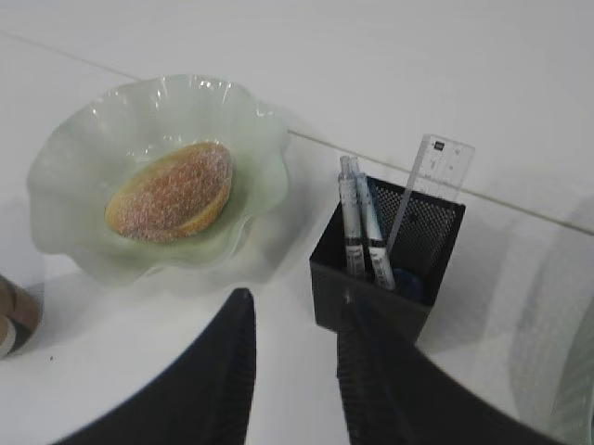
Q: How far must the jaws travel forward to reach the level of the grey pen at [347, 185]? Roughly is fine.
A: Approximately 15 cm.
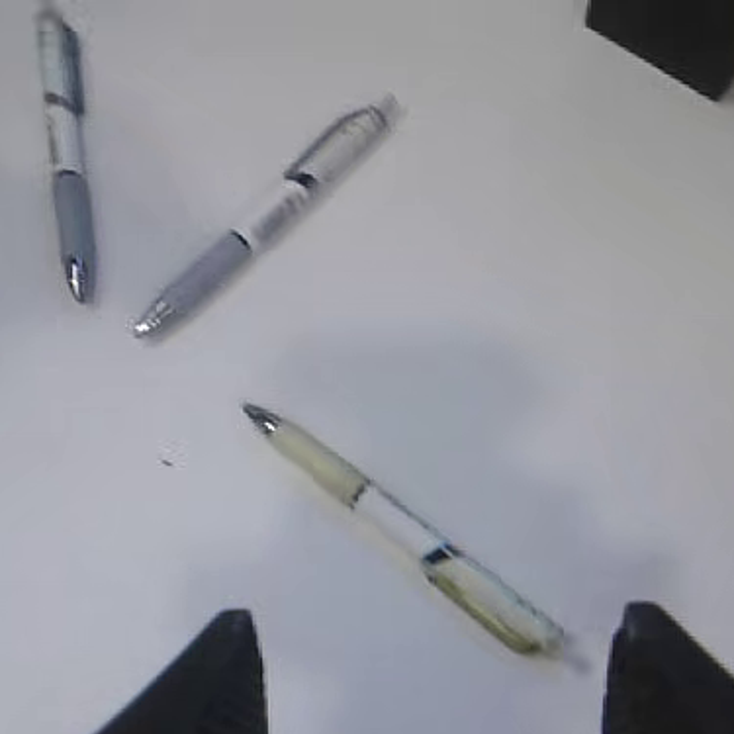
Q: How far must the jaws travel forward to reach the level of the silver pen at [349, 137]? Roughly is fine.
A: Approximately 31 cm.
